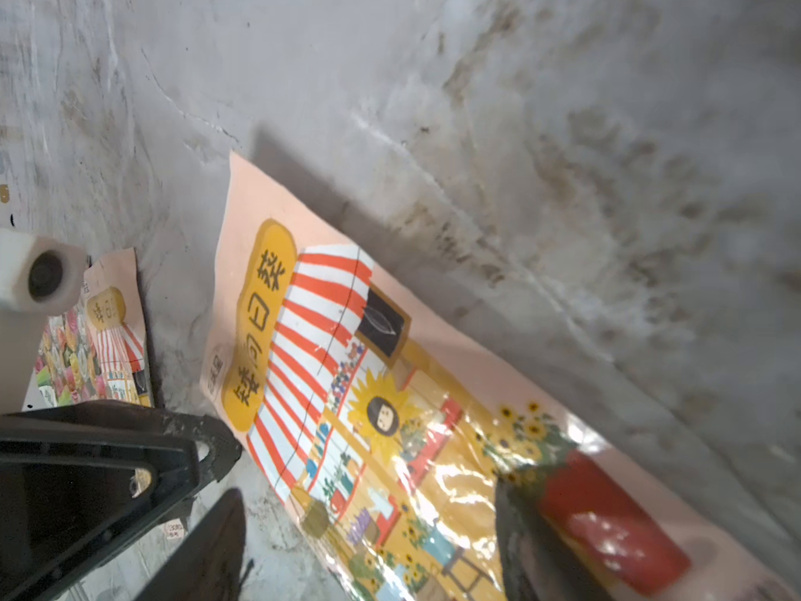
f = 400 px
Along the approach direction, how far must the gripper still advance to reach the glossy flower packet located at (381, 419)? Tell me briefly.
About 2.4 cm along the axis.

Vertically, in the gripper's view, how far is the glossy flower packet located at (381, 419) from the jaws' center line? Tell me briefly.
Jog 0.3 cm up.

Need the left-right offset of the glossy flower packet located at (381, 419) wrt the fingertips. Tell me briefly.
About 0.2 cm right, I think.

